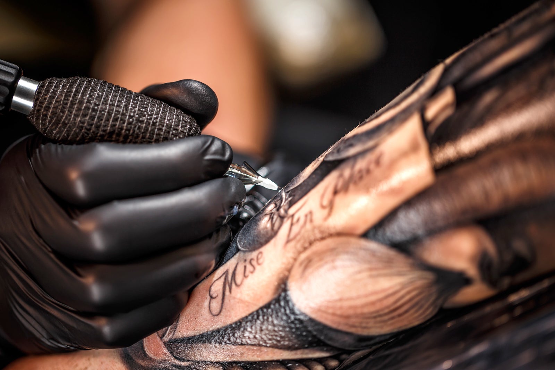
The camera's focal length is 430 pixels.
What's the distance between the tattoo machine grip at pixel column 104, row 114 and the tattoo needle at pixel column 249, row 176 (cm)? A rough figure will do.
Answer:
approx 6 cm
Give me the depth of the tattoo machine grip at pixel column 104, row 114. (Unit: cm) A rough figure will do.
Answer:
That's 15 cm.
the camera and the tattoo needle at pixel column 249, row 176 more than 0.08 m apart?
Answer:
Yes
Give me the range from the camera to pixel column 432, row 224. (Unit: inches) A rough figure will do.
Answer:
Pixel column 432, row 224 sits about 5 in away.
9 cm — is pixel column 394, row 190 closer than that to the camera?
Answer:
No
